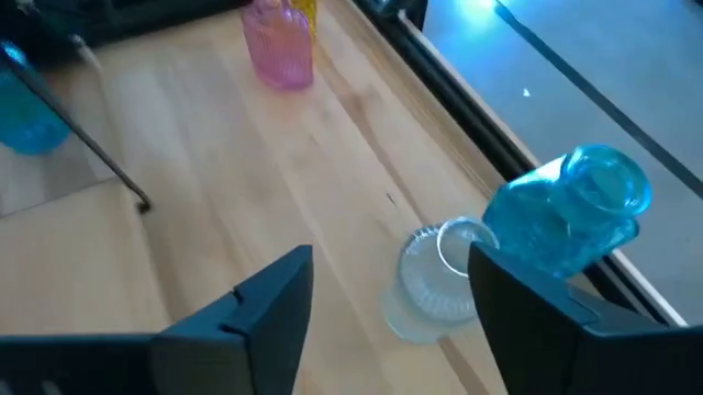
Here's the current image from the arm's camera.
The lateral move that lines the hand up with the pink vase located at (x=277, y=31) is 8.7 centimetres to the left.
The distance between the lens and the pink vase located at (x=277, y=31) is 33.8 centimetres.
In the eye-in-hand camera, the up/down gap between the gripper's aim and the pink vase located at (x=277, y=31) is 8.5 centimetres up.
